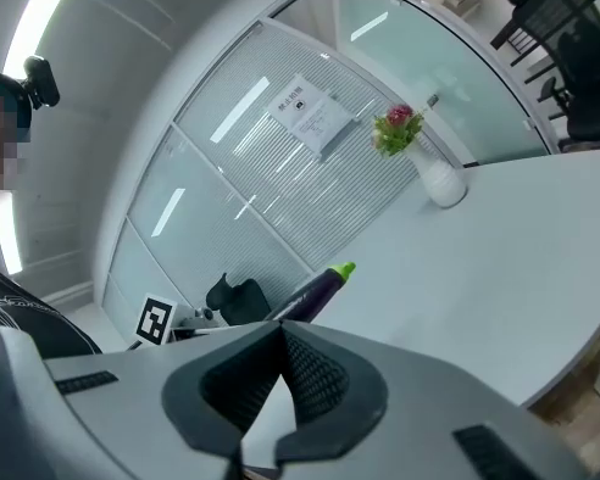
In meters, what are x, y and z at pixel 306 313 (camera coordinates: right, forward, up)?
(0.009, 0.215, -0.089)

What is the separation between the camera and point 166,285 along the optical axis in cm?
158.0

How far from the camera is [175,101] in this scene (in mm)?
1193

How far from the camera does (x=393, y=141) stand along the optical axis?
0.429 metres

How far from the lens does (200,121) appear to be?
46.31 inches

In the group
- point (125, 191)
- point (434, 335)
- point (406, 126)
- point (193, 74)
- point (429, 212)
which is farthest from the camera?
point (125, 191)

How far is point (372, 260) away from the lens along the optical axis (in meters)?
0.639

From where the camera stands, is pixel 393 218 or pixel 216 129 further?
pixel 216 129

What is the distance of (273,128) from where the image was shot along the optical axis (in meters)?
1.094

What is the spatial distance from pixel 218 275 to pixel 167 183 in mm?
940

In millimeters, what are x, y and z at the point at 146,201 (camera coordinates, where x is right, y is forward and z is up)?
(-1488, 1442, 371)

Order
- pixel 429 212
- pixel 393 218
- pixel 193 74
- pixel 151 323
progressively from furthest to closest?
1. pixel 193 74
2. pixel 393 218
3. pixel 429 212
4. pixel 151 323

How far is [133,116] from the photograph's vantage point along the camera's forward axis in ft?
4.223

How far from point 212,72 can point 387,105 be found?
1352mm

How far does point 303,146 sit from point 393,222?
2.366 ft

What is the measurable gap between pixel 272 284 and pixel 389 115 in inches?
47.82

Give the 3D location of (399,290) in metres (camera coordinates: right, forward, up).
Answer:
(0.225, 0.387, -0.115)

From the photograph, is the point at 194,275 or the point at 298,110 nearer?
the point at 298,110

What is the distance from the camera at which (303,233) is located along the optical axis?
120.4 cm

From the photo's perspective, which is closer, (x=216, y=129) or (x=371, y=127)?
(x=371, y=127)

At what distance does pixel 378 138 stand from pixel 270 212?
877 millimetres

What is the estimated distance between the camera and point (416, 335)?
25.6cm

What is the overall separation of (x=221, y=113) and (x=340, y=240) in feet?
4.147
